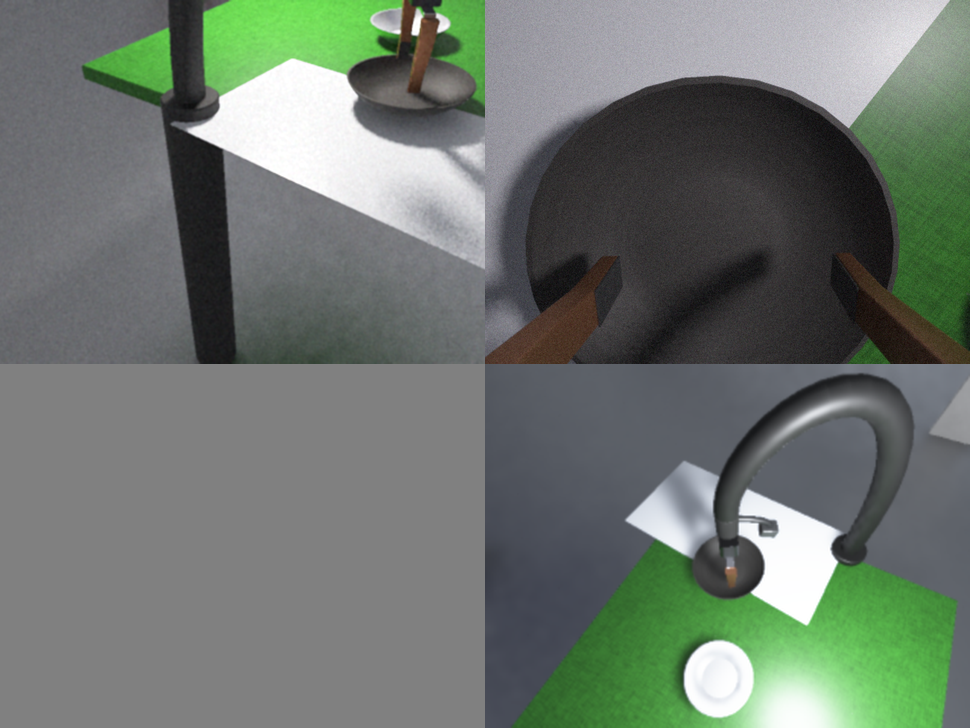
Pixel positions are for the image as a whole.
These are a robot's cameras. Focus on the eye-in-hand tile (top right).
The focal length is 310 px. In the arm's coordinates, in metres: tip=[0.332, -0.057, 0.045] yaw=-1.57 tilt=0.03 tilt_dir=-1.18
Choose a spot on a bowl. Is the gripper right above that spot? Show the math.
Bowl: pixel (713, 225)
Where the gripper would land: (724, 237)
Offset right in the image ≈ -0.006 m
Offset up in the image ≈ 0.008 m
Image right, in the arm's axes = (cos(yaw), sin(yaw)) = (cos(-1.57), sin(-1.57)) = (0.001, -1.000)
Image up, in the arm's axes = (-sin(yaw), cos(yaw)) = (1.000, 0.001)
Move = offset right × image right + offset up × image up = -0.006 × (0.001, -1.000) + 0.008 × (1.000, 0.001) = (0.008, 0.006) m
Goal = tip + move = (0.332, -0.057) + (0.008, 0.006) = (0.340, -0.051) m
Length of the move = √(0.008² + 0.006²) = 0.010 m
Lined up (within 0.02 m)? 0.010 < 0.02, so yes
